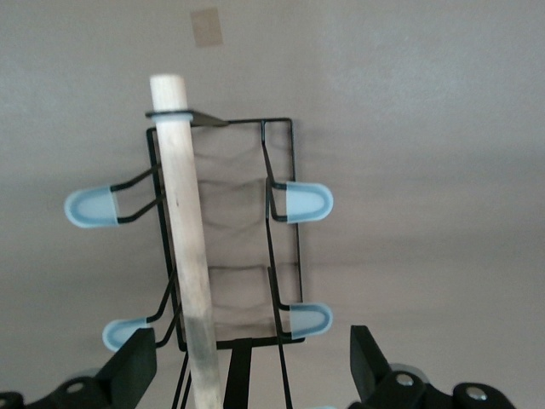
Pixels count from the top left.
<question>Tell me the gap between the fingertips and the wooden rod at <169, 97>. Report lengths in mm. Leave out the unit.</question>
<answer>116</answer>
